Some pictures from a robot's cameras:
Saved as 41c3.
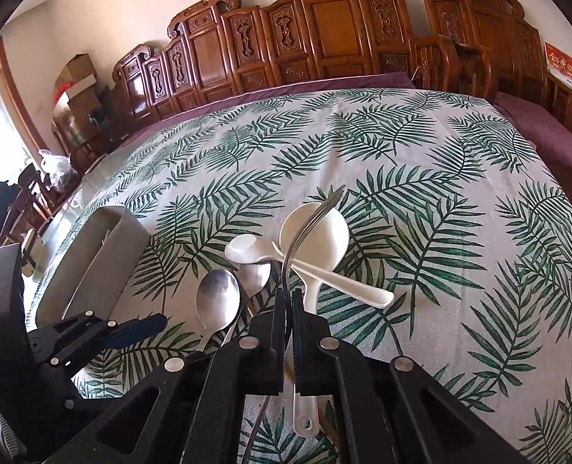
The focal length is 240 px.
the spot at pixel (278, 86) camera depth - 984 mm.
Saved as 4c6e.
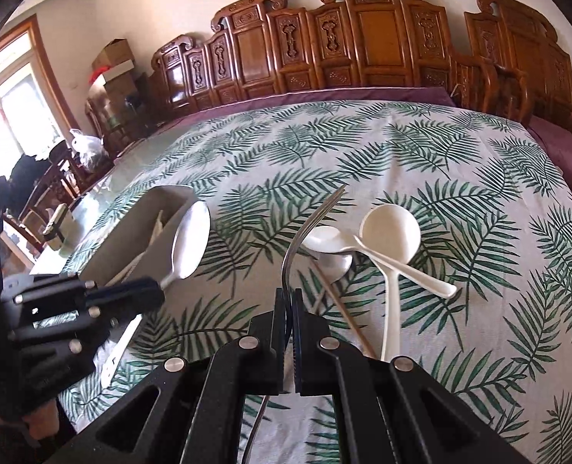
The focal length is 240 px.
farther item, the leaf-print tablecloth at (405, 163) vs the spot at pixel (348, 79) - The spot at pixel (348, 79).
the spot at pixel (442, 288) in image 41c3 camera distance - 143 mm.
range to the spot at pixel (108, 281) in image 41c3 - 206 mm.
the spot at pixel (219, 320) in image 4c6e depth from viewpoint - 199 mm.
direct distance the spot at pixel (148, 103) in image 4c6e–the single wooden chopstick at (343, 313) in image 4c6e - 2148 mm.
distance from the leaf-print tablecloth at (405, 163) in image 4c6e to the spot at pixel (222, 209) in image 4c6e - 256 mm.
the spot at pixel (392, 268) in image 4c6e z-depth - 177 mm.
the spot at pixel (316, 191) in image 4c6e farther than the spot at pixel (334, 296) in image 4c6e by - 103 mm.
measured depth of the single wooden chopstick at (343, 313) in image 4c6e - 172 mm.
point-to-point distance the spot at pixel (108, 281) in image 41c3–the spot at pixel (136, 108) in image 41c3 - 1790 mm.
